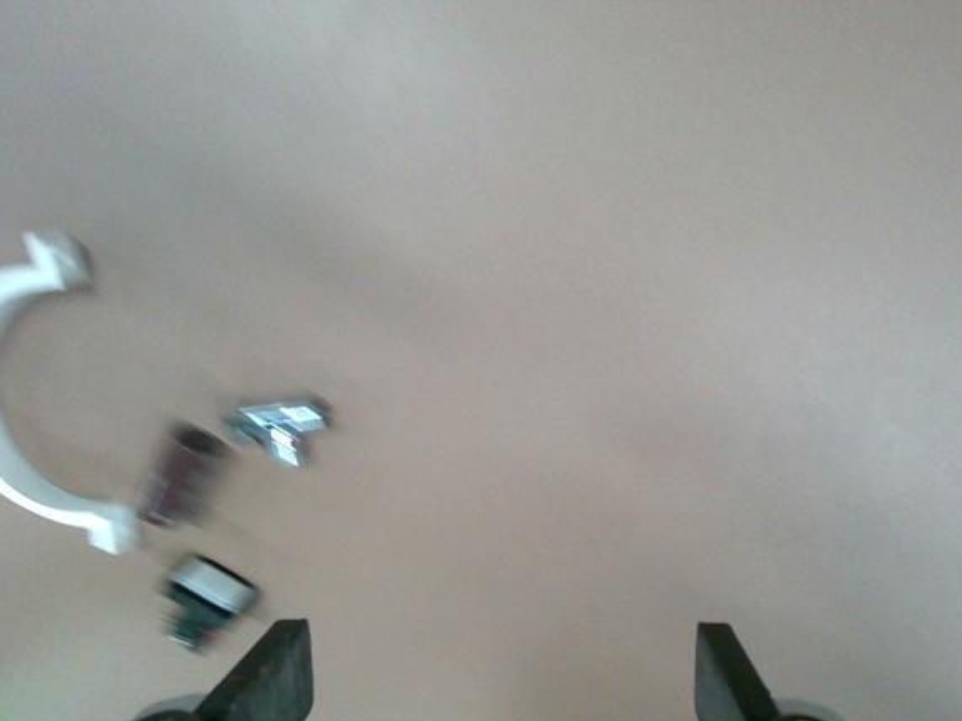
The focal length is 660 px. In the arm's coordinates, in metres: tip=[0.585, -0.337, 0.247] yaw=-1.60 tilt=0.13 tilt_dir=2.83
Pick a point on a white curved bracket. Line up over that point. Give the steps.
White curved bracket: pixel (58, 268)
Going straight down, the gripper lands at: (542, 426)
Error right in the image ≈ -0.284 m
Error up in the image ≈ 0.103 m
Image right, in the arm's axes = (cos(yaw), sin(yaw)) = (cos(-1.60), sin(-1.60)) = (-0.029, -1.000)
Image up, in the arm's axes = (-sin(yaw), cos(yaw)) = (1.000, -0.029)
Move = error right · image right + error up · image up = -0.284 · (-0.029, -1.000) + 0.103 · (1.000, -0.029) = (0.111, 0.281) m
New position = tip + move = (0.585, -0.337) + (0.111, 0.281) = (0.696, -0.056) m
Length of the move = √(0.111² + 0.281²) = 0.302 m
Lined up before moving (within 0.02 m)? 0.302 ≥ 0.02, so no
